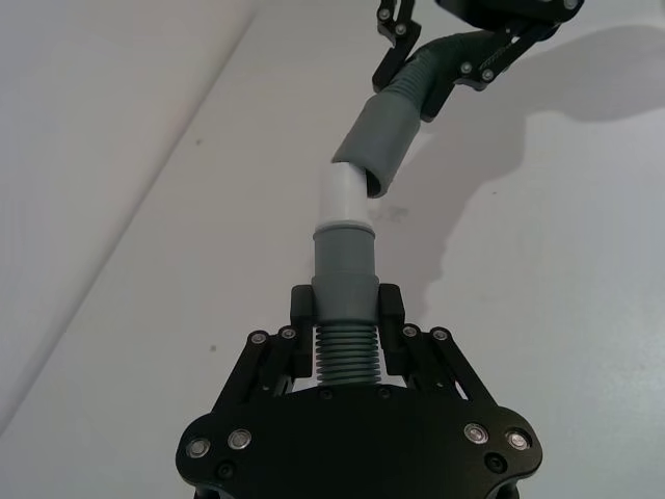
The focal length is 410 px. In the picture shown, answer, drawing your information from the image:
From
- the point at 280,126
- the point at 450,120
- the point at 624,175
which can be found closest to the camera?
the point at 624,175

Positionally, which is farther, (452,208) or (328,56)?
(328,56)

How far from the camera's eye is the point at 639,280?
0.240m

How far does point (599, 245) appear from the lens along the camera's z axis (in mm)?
259

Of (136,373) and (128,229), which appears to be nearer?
(136,373)

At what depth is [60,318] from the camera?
1.284ft

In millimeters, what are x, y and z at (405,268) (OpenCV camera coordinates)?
(55, 13, 306)

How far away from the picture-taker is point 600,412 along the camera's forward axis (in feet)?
0.701

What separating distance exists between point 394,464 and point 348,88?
16.84 inches

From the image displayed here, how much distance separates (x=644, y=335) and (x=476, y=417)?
170 millimetres

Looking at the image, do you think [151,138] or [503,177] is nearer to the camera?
[503,177]

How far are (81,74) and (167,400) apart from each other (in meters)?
0.341

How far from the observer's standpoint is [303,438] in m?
0.111

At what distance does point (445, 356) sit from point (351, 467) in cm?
5.9

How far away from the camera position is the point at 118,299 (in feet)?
1.280

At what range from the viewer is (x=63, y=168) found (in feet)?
1.285

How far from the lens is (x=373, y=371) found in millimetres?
157

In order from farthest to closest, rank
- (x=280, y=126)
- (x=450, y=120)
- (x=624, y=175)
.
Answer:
(x=280, y=126) > (x=450, y=120) > (x=624, y=175)

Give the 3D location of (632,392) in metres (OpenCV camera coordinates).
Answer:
(0.159, 0.075, 0.213)

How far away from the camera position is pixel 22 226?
1.158ft

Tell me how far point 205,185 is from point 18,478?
0.301 m

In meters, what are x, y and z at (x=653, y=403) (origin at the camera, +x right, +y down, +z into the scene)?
(0.165, 0.078, 0.207)

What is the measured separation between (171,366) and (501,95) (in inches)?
14.12
